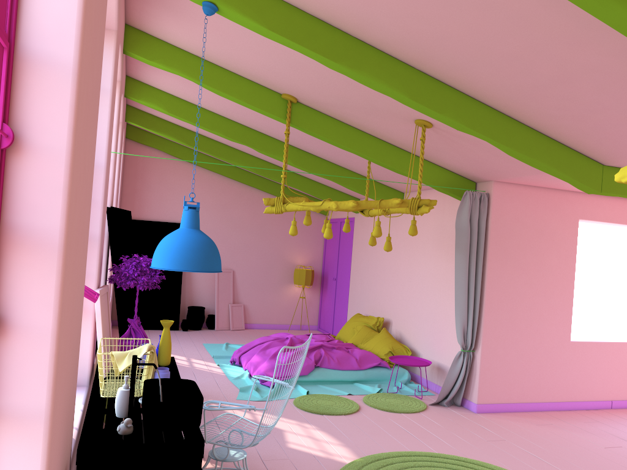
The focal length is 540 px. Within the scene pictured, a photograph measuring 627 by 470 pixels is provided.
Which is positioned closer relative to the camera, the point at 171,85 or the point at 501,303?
the point at 501,303

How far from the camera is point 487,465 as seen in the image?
4.98 metres

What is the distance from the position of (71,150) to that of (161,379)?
2.18 m

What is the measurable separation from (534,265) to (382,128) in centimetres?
275

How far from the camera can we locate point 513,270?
6.96m

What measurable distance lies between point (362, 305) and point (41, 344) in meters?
8.71

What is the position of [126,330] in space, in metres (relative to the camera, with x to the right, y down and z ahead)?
(-2.04, 0.97, 5.93)

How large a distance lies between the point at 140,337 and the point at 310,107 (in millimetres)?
3303

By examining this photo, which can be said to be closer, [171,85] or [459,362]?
[459,362]

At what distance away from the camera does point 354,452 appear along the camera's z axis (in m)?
5.19

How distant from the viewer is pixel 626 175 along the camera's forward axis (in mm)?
863

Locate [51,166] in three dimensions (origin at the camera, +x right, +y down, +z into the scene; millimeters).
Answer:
(-873, -250, 1808)

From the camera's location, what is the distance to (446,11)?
363 centimetres

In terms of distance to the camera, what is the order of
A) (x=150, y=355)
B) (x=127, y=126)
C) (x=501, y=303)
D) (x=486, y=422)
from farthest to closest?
1. (x=127, y=126)
2. (x=501, y=303)
3. (x=486, y=422)
4. (x=150, y=355)

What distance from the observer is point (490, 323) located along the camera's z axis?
6861 millimetres

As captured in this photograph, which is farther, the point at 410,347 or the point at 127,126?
the point at 127,126

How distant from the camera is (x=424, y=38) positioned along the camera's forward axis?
405 cm

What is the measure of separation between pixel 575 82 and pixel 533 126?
3.16 feet

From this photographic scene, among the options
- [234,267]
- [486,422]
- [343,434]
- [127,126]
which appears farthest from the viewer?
[234,267]

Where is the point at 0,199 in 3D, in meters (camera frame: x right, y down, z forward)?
(-1.00, -0.14, 1.74)

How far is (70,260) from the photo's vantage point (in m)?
2.02

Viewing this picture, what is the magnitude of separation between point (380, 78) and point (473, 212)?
2960mm

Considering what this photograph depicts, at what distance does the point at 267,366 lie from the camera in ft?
24.6
